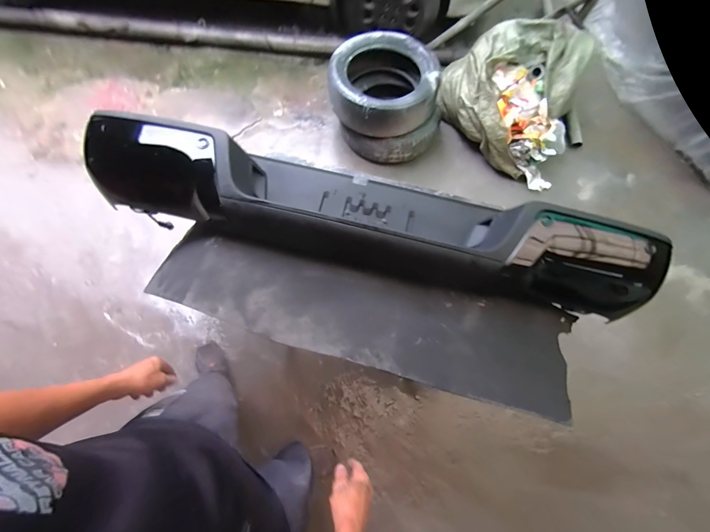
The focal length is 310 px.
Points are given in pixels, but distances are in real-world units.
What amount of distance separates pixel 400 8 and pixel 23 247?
7.614 feet

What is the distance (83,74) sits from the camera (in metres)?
1.757

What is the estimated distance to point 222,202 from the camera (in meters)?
0.771

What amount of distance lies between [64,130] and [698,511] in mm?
3129

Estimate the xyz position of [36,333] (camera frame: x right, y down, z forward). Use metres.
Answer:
(-1.341, 0.285, 1.316)

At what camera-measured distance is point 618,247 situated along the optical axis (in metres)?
0.987

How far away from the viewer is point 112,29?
6.021 feet

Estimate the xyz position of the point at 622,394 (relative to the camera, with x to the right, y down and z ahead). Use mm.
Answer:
(1165, 561, 1359)

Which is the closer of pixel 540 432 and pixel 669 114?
pixel 540 432

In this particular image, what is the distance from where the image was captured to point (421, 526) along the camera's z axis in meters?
1.165

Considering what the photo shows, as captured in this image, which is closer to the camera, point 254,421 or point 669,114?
point 254,421

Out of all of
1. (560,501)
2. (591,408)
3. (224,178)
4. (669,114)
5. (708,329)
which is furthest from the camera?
(669,114)

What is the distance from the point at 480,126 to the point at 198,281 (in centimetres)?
151.2

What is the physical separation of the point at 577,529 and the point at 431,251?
1.260 metres

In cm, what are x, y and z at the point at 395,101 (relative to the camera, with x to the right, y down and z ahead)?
(18.8, -75.5, 143.3)

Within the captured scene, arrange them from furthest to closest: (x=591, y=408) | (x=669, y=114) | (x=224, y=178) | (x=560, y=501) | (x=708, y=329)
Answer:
1. (x=669, y=114)
2. (x=708, y=329)
3. (x=591, y=408)
4. (x=560, y=501)
5. (x=224, y=178)

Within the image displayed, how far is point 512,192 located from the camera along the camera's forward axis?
1716 mm

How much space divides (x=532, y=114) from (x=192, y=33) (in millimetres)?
2011

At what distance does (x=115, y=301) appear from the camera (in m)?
1.365

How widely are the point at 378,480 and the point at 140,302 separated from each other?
1.242 metres

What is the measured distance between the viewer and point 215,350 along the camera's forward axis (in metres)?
1.287

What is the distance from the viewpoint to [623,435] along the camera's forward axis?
4.116ft

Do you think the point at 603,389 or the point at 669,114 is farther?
the point at 669,114
